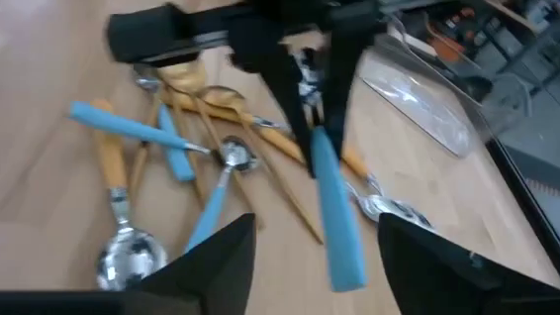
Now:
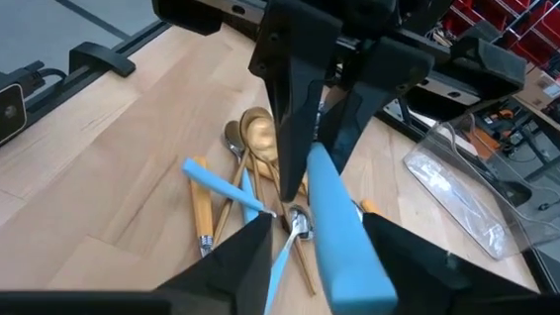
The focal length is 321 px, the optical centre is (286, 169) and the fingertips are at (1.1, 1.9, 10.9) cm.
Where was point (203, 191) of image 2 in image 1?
[111, 139]
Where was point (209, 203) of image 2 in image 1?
[119, 150]
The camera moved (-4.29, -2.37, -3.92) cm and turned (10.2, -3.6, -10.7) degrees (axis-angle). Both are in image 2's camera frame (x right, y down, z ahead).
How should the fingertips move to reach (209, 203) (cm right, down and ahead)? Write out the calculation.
In image 1: (119, 150)
Lens distortion: small
Corrected for the turn = (119, 150) rotated by (-10.2, 3.6, 10.7) degrees = (145, 179)
Disparity in x = 145 − 209 = -64 px
Pixels from centre = 145 − 286 = -141 px
Depth = (focal length × move right − pixels from centre × move ahead) / disparity = (321 × (-4.29) − (-141) × (-3.92)) / (-64) = (-1377.09 − 552.72) / (-64) = -1929.81 / (-64) = 30.2 cm
Right of the camera = (x − centre x) × depth / focal length = (209 − 286) × 30.2 / 321 = -7.2 cm
Down from the camera = (y − centre y) × depth / focal length = (203 − 169) × 30.2 / 321 = 3.2 cm
Offset = (right, down, depth) − fingertips = (-7.2, 3.2, 30.2) − (1.1, 1.9, 10.9) = (-8.3, 1.3, 19.3) cm
If I closed now, would that point be between the fingertips? no
